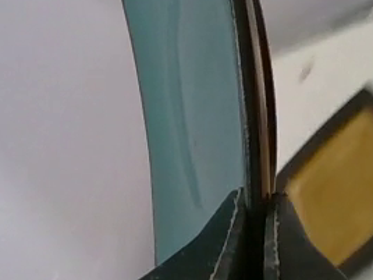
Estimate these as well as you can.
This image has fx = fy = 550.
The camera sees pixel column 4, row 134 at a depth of 877 millimetres.
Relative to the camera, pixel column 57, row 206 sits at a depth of 900 millimetres.
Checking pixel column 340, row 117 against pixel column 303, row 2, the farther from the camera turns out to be pixel column 303, row 2.
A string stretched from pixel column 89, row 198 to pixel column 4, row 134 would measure 162 millimetres.
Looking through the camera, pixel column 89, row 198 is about 924 millimetres away.
